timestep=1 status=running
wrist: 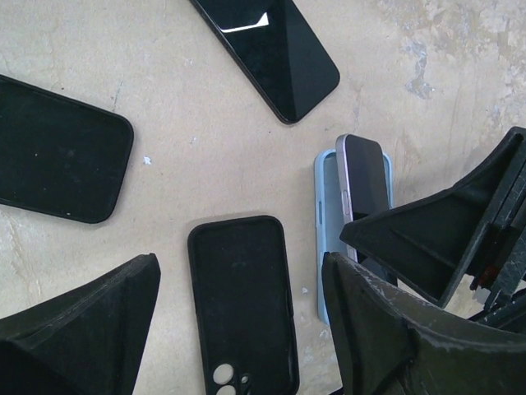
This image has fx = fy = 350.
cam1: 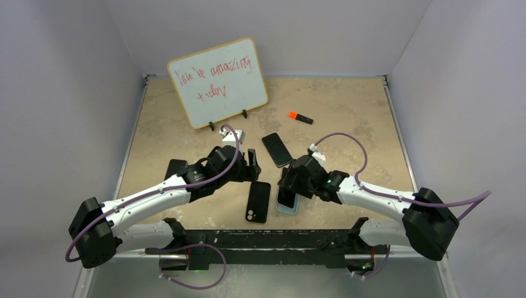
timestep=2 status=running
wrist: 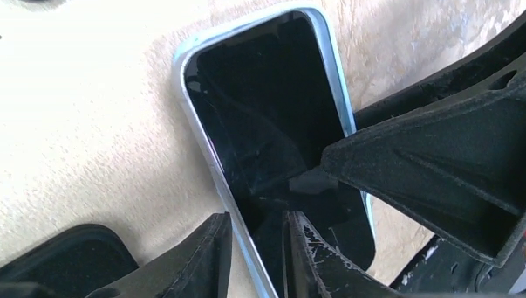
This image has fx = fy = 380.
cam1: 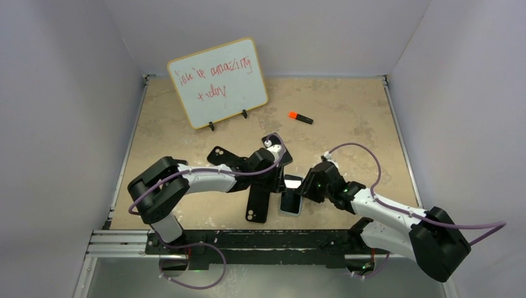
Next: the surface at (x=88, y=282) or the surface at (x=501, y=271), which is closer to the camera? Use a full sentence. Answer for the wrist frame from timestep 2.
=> Out of the surface at (x=88, y=282) and the surface at (x=501, y=271), closest to the camera is the surface at (x=88, y=282).
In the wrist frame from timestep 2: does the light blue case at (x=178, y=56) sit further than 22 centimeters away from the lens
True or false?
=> false
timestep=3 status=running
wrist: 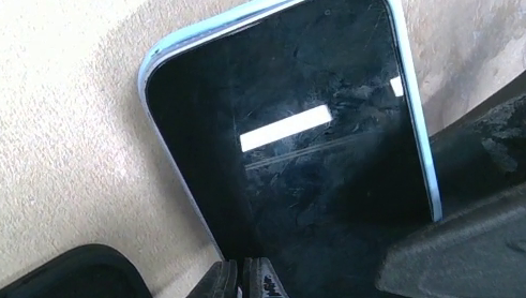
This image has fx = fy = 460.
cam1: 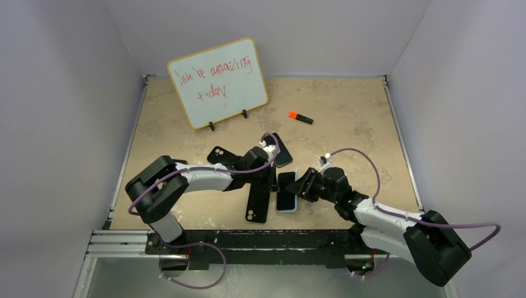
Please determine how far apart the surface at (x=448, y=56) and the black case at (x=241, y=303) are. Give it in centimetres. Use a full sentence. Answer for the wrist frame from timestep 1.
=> Measured point to point, the surface at (x=448, y=56) and the black case at (x=241, y=303) are 32.2 centimeters apart.
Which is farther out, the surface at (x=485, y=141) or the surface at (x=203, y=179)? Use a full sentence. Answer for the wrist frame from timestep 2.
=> Between the surface at (x=485, y=141) and the surface at (x=203, y=179), the one lying at greater depth is the surface at (x=203, y=179).
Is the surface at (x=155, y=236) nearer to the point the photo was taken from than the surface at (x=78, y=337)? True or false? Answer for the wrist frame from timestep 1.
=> false
